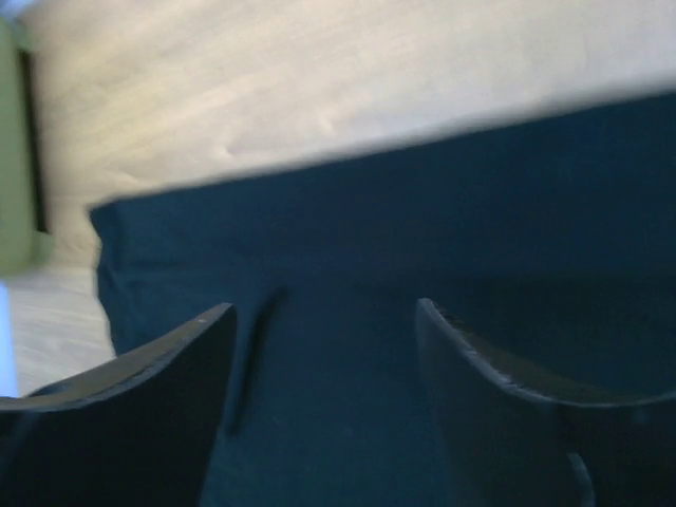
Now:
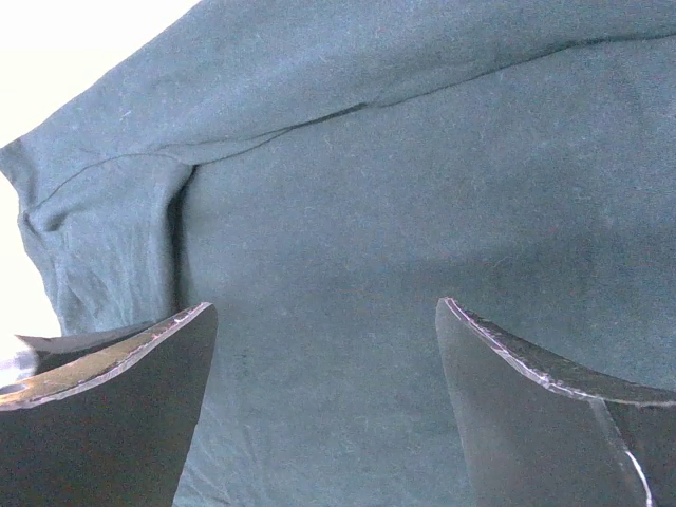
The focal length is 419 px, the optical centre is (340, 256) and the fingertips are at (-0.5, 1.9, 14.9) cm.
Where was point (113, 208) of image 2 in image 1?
[198, 291]
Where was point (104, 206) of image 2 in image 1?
[190, 288]
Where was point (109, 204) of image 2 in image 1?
[196, 288]
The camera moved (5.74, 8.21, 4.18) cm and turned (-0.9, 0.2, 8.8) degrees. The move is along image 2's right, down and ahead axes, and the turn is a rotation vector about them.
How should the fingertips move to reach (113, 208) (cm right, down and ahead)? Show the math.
Match in image 1: (198, 291)
Lens distortion: small
With the camera's turn undone = (198, 291) rotated by (0.9, -0.2, -8.8) degrees = (203, 306)
Parallax in y = 306 - 208 = 98 px
Pixels from centre = 306 - 256 = 50 px
Depth = (focal length · move down - pixels from centre · move ahead) / parallax = (419 · 8.21 - 50 · 4.18) / 98 = (3439.99 - 209) / 98 = 3230.99 / 98 = 33.0 cm
Right of the camera = (x - centre x) · depth / focal length = (113 - 340) · 33.0 / 419 = -17.9 cm
Down from the camera = (y - centre y) · depth / focal length = (208 - 256) · 33.0 / 419 = -3.8 cm
From the fingertips = (right, down, depth) - fingertips = (-17.9, -3.8, 33.0) - (-0.5, 1.9, 14.9) = (-17.4, -5.7, 18.1) cm
Between the fingers? no
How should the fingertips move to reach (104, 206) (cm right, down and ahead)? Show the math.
Match in image 1: (190, 288)
Lens distortion: small
With the camera's turn undone = (190, 288) rotated by (0.9, -0.2, -8.8) degrees = (195, 304)
Parallax in y = 304 - 206 = 98 px
Pixels from centre = 304 - 256 = 48 px
Depth = (focal length · move down - pixels from centre · move ahead) / parallax = (419 · 8.21 - 48 · 4.18) / 98 = (3439.99 - 200.64) / 98 = 3239.35 / 98 = 33.1 cm
Right of the camera ≈ -18.9 cm
Down from the camera ≈ -4.0 cm
From the fingertips = (right, down, depth) - fingertips = (-18.9, -4.0, 33.1) - (-0.5, 1.9, 14.9) = (-18.4, -5.9, 18.2) cm
Between the fingers? no
